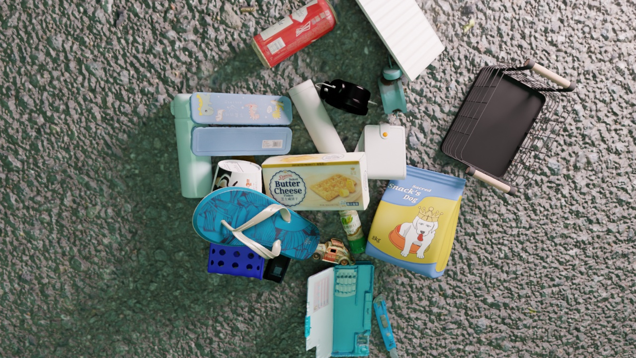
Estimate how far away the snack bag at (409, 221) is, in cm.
94.6
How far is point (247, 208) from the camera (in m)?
0.85
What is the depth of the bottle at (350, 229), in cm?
99.9
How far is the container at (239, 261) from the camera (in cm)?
97.0
